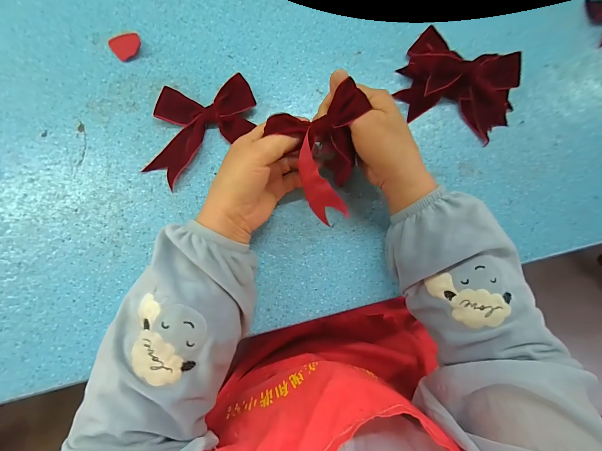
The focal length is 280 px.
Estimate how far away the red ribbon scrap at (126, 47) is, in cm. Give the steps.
Opposite edges: (107, 44), (141, 44)
Real size: about 3.9 cm
Apparent size = 141 - 107 = 34 px
Distance from the camera = focal length * real size / apparent size = 280 * 3.9 / 34 = 32.1 cm
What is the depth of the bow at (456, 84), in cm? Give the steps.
Opposite edges: (396, 71), (511, 106)
Real size: about 14.4 cm
Apparent size = sqrt((511 - 396)^2 + (106 - 71)^2) = 120 px
Distance from the camera = focal length * real size / apparent size = 280 * 14.4 / 120 = 33.6 cm
